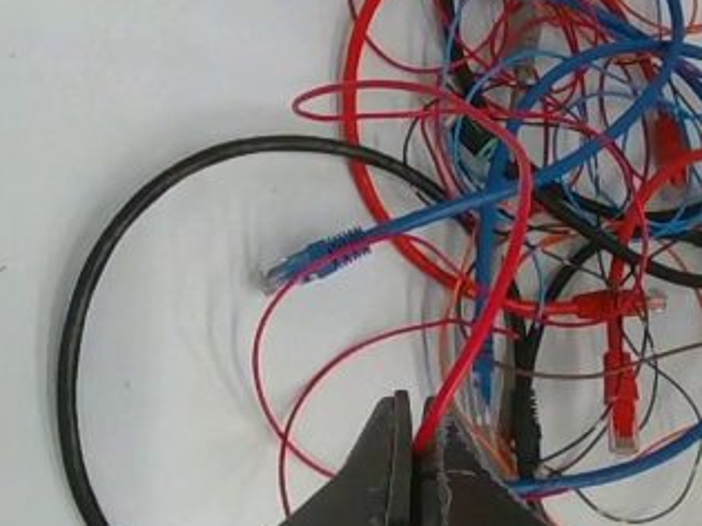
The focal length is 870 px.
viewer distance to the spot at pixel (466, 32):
39.4 centimetres.
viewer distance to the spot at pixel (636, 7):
44.1 centimetres.
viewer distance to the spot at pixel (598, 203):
40.1 centimetres.
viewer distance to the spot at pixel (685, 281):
37.8 centimetres.
